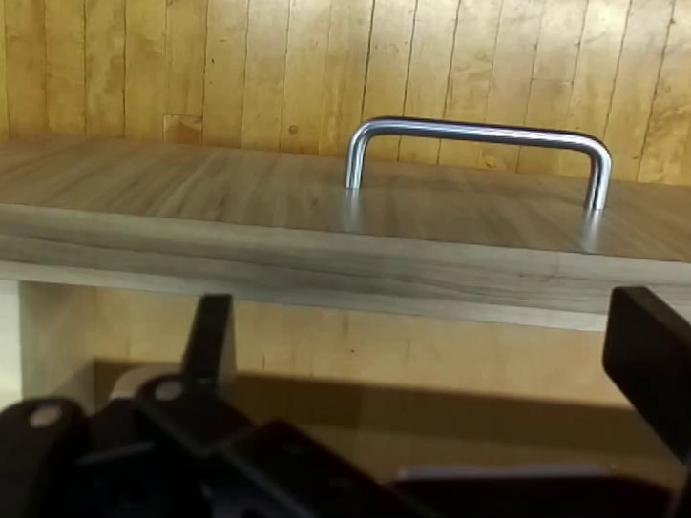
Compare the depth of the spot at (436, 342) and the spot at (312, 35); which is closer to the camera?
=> the spot at (436, 342)
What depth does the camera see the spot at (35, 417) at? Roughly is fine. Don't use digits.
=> four inches
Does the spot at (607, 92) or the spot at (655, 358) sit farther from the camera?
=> the spot at (607, 92)
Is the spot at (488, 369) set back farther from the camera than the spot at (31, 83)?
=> no
